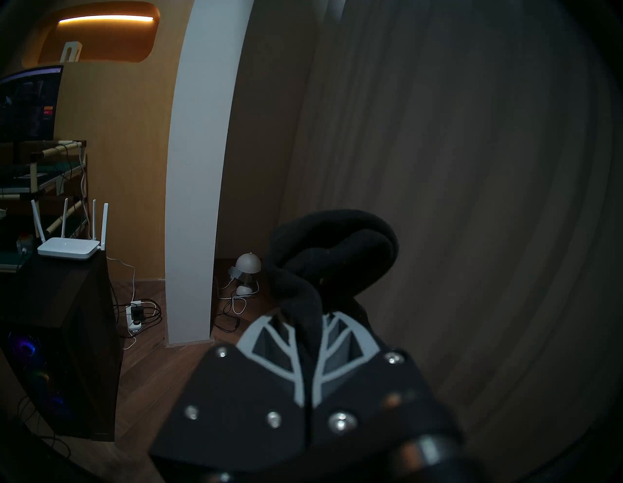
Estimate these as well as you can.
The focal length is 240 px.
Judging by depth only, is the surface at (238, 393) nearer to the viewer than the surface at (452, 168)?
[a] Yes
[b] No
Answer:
[a] Yes
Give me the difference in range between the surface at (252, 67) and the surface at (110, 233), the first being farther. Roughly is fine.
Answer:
0.2 metres
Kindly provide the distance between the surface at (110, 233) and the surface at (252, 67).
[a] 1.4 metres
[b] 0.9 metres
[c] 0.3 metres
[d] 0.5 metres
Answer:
[a] 1.4 metres
